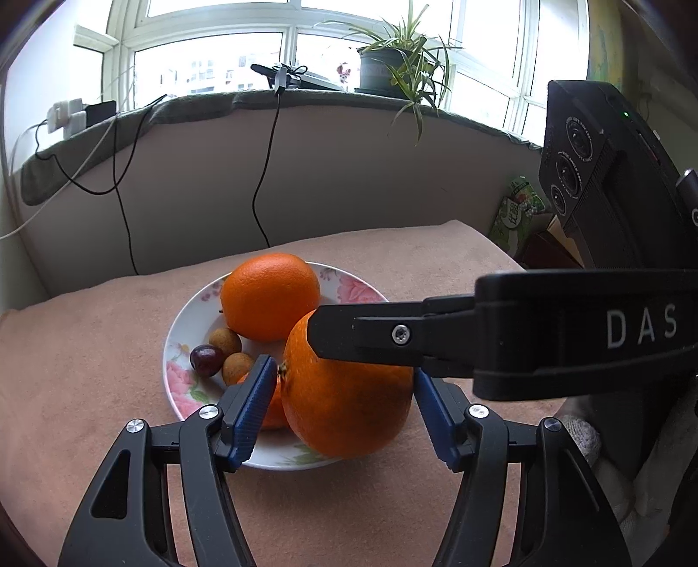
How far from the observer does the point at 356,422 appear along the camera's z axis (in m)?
0.09

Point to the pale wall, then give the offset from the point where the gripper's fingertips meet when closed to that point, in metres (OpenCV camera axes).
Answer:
(349, 174), offset (0.010, -0.239, 0.312)

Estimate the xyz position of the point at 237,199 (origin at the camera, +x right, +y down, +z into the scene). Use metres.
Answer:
(-0.167, -0.143, 0.382)

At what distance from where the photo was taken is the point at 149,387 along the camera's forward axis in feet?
0.53

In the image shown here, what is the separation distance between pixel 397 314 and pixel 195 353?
5.74 inches

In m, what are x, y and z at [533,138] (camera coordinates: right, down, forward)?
(1.383, -1.106, 1.353)

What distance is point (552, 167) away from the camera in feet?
0.32

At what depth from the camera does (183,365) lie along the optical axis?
0.520 feet

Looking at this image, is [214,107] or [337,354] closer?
[337,354]

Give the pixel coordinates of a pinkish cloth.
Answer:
(88, 370)

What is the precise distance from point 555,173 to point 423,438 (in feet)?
0.60

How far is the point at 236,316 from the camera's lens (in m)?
0.17

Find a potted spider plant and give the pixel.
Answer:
[392, 66]

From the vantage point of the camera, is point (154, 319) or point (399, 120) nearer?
point (154, 319)

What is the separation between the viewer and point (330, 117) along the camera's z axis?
0.37m

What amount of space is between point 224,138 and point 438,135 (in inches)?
16.08

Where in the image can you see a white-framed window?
(283, 47)

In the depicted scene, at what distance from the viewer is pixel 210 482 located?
1.80 inches

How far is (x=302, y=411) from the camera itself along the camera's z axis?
96 mm

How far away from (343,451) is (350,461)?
0.206ft

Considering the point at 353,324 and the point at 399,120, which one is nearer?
the point at 353,324
